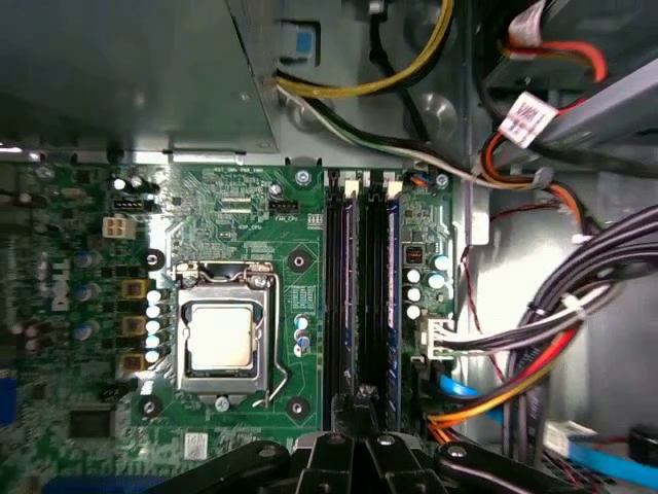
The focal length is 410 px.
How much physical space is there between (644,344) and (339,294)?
0.184 meters

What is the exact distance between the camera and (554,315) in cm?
16.1

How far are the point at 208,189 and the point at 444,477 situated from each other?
0.169 m

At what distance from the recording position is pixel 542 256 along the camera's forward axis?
23.2 centimetres

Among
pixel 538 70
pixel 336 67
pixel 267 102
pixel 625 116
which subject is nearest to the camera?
pixel 625 116

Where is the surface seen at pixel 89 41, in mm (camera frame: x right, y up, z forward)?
(-64, 57, 109)

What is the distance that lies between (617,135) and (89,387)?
25.5 cm

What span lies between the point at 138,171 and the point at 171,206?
25 mm

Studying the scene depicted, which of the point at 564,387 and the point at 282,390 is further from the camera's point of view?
the point at 564,387

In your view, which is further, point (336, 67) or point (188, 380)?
point (336, 67)

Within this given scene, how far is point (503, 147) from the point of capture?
186 millimetres

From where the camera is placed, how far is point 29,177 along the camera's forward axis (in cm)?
20.7

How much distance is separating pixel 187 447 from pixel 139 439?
0.025 metres

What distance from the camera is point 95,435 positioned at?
0.203 meters

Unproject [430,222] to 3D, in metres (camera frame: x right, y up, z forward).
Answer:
(0.054, 0.016, 0.214)

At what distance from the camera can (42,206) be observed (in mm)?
206

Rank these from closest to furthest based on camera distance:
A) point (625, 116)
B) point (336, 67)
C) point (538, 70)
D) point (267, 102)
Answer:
point (625, 116) < point (267, 102) < point (538, 70) < point (336, 67)

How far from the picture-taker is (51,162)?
210 millimetres

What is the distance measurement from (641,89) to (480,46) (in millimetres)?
132

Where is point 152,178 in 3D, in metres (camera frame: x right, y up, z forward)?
(-0.090, 0.038, 0.210)

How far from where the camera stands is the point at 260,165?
0.716ft

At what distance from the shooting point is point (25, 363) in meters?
0.204

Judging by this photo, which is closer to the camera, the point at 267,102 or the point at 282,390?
the point at 267,102
